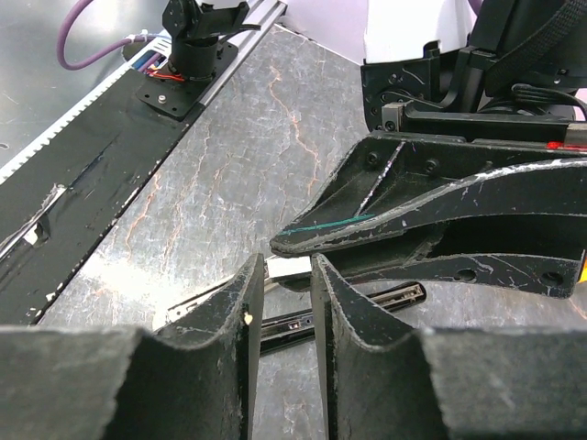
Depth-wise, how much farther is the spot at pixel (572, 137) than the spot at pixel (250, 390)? 3.2 centimetres
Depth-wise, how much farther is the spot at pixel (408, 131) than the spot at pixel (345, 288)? 7.4 centimetres
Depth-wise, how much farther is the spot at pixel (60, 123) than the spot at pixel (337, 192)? 25.7 centimetres
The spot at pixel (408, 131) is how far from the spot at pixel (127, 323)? 30.3 centimetres
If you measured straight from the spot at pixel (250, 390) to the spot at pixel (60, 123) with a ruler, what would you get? 44.7 centimetres
